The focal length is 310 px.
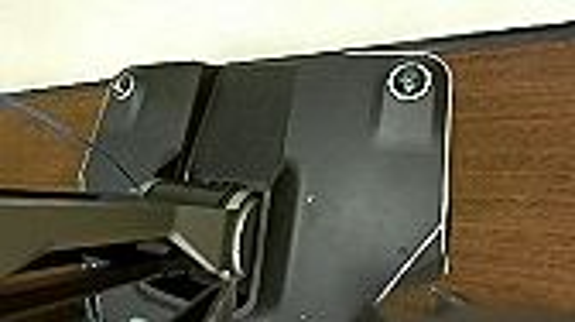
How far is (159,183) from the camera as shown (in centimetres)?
43.9

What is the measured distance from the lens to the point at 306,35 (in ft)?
2.641

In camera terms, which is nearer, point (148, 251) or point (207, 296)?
point (207, 296)

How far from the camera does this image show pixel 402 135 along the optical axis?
42.9 centimetres

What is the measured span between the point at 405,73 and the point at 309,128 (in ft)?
0.511

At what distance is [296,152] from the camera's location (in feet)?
1.534

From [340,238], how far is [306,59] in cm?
28.3

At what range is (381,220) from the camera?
1.342 feet

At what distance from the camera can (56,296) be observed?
0.222 m

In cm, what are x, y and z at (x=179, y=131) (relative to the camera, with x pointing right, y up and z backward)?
(-19.1, 5.1, -55.3)

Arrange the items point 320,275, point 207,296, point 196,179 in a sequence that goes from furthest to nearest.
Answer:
point 196,179, point 320,275, point 207,296

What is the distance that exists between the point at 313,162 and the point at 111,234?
278 millimetres

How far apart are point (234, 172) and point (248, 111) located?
118 millimetres

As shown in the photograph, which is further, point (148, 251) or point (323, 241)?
point (323, 241)

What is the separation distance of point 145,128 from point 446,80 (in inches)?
20.33

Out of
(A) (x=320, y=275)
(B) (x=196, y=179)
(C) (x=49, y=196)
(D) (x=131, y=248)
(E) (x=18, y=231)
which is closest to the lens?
(E) (x=18, y=231)

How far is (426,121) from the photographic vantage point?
1.384ft

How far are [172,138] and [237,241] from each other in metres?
0.264

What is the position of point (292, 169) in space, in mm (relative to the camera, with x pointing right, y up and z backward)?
(9, -14, -462)

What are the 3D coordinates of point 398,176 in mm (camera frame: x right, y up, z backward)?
(151, -22, -417)

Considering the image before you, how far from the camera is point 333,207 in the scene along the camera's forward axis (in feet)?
1.417

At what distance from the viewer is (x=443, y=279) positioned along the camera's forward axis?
0.411 m
